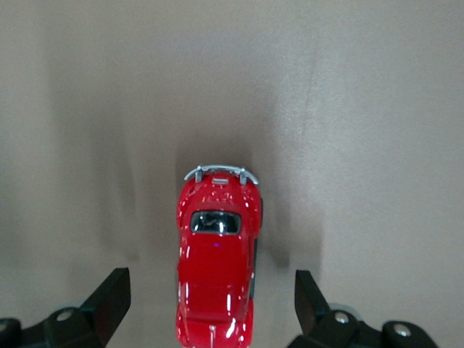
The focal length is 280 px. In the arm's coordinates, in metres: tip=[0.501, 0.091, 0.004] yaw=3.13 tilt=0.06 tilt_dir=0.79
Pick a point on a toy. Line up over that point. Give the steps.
Toy: pixel (220, 206)
Where the gripper would land: (215, 277)
Offset right in the image ≈ 0.005 m
Offset up in the image ≈ 0.049 m
Image right, in the arm's axes = (cos(yaw), sin(yaw)) = (cos(3.13), sin(3.13)) = (-1.000, 0.012)
Image up, in the arm's axes = (-sin(yaw), cos(yaw)) = (-0.012, -1.000)
Move = offset right × image right + offset up × image up = 0.005 × (-1.000, 0.012) + 0.049 × (-0.012, -1.000) = (-0.006, -0.049) m
New position = tip + move = (0.501, 0.091) + (-0.006, -0.049) = (0.495, 0.042) m
Distance to move = √((-0.006)² + (-0.049)²) = 0.049 m
Lined up before moving (within 0.02 m)? 0.049 ≥ 0.02, so no
